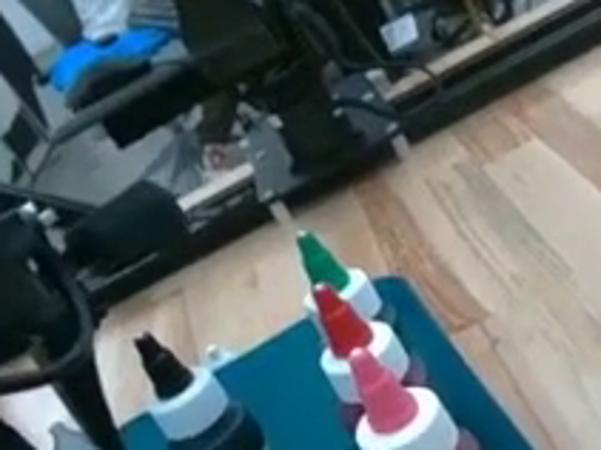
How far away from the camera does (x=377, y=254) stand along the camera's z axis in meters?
0.601

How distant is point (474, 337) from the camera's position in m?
0.461

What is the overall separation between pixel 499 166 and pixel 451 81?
15.5 centimetres

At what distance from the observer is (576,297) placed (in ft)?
1.460

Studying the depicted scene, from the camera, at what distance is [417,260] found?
56.5cm

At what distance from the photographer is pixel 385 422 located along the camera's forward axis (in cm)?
25.7

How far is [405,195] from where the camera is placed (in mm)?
660

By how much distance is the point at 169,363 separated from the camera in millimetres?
341

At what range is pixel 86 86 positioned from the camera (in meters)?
1.223

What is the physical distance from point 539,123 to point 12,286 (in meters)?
0.426

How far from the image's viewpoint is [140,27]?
143.1 cm

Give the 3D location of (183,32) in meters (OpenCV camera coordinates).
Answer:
(-0.077, -0.131, 0.679)

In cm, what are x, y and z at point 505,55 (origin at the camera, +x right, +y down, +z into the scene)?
(16.8, -13.6, 75.4)

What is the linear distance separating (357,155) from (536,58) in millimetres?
161

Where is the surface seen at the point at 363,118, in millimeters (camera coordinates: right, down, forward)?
(52, -82, 745)
